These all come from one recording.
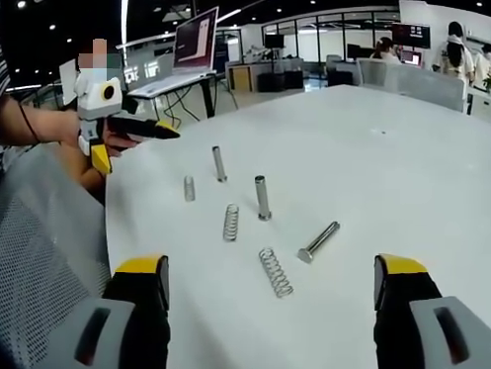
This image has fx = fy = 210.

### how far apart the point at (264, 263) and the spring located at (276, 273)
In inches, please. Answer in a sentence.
The segment joining the point at (264, 263) and the spring located at (276, 273) has a length of 0.7 inches.

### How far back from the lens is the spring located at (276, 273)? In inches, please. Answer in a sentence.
The camera is separated from the spring located at (276, 273) by 7.5 inches.

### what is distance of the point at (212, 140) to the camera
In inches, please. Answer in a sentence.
The point at (212, 140) has a depth from the camera of 21.7 inches.

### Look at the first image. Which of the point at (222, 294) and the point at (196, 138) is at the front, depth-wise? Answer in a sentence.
Depth-wise, of the point at (222, 294) and the point at (196, 138), the nearer is the point at (222, 294).

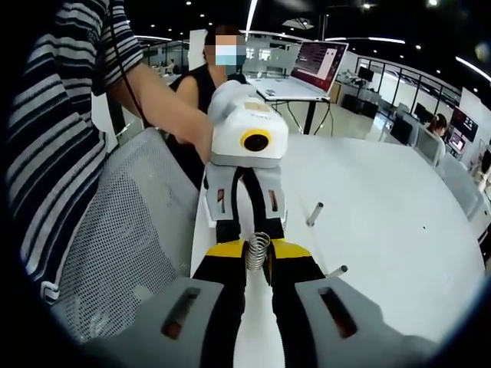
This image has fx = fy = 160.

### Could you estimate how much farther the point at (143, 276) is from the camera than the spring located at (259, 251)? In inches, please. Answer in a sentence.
Relative to the camera, the point at (143, 276) is deeper than the spring located at (259, 251) by 1.5 inches.

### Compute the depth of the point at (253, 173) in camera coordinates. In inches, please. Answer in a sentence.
The camera sees the point at (253, 173) at a depth of 7.1 inches.

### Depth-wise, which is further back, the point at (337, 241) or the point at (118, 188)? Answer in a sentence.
Between the point at (337, 241) and the point at (118, 188), the greater distance from the camera belongs to the point at (337, 241).

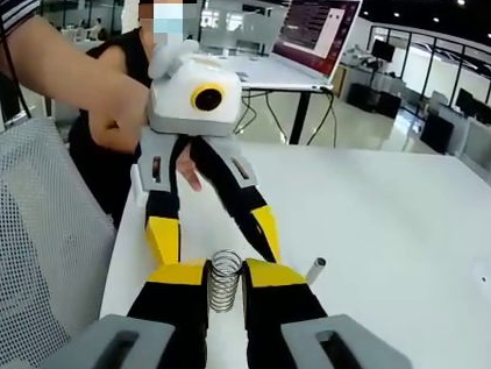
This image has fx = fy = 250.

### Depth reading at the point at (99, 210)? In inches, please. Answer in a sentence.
The z-distance from the camera to the point at (99, 210) is 10.6 inches.

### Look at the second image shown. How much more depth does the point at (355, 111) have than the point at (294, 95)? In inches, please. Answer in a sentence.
The point at (355, 111) is more remote from the camera than the point at (294, 95) by 126.8 inches.

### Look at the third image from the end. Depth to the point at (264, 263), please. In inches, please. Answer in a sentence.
The point at (264, 263) sits 8.1 inches from the camera.

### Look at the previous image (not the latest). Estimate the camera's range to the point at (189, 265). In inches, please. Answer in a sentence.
As far as I can tell, the point at (189, 265) is 9.7 inches from the camera.

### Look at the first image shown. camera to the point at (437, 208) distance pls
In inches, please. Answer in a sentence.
Relative to the camera, the point at (437, 208) sits at a depth of 8.2 inches.

